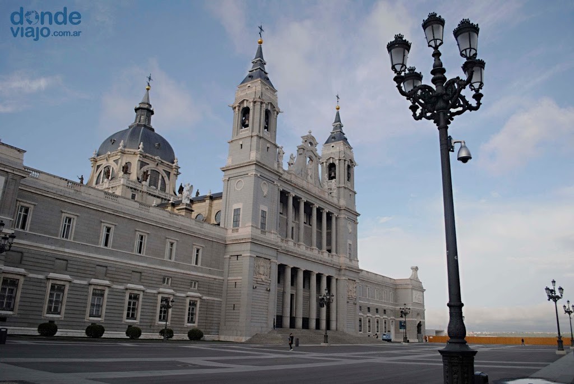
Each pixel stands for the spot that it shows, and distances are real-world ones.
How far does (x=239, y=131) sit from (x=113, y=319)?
2556cm

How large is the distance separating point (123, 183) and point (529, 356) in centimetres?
6215

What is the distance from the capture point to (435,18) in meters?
12.3

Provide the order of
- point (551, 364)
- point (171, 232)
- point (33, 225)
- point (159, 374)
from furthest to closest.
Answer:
point (171, 232)
point (33, 225)
point (551, 364)
point (159, 374)

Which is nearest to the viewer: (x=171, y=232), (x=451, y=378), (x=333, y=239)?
(x=451, y=378)

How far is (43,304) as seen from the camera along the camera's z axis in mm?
32219

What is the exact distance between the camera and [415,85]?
499 inches

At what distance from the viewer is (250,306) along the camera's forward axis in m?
46.2

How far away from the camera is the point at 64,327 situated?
33.2 meters

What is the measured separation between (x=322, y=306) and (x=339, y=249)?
17.0 metres

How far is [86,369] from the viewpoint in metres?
14.4

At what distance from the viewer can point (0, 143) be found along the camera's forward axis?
29.6m

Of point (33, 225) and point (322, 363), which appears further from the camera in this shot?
point (33, 225)

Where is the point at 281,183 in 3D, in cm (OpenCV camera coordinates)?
(-72, -103, 5550)

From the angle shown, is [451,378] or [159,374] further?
[159,374]

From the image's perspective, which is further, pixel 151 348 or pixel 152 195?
pixel 152 195

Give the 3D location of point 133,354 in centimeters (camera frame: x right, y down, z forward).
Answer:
(-739, 781, 2183)

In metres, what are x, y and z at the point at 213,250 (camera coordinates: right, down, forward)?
(-7.69, 6.19, 47.78)

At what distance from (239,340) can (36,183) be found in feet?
77.5

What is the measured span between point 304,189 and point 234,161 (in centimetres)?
1195

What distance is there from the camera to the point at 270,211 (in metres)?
52.1

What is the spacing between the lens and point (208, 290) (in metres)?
46.2

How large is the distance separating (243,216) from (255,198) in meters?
2.39
